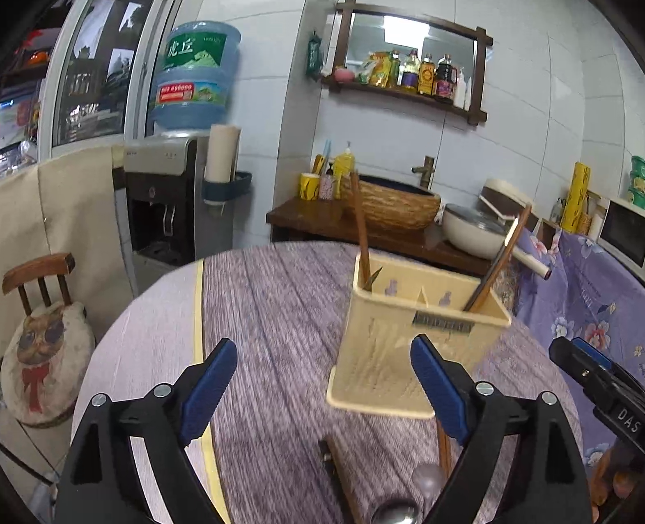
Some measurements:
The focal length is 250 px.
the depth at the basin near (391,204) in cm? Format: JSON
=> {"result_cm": 74}
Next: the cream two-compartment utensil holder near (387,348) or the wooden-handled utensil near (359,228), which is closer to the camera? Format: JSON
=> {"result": "cream two-compartment utensil holder"}
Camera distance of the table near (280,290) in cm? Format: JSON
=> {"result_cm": 42}
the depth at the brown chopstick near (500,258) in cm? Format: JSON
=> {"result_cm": 20}
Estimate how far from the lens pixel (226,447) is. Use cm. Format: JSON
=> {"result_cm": 17}
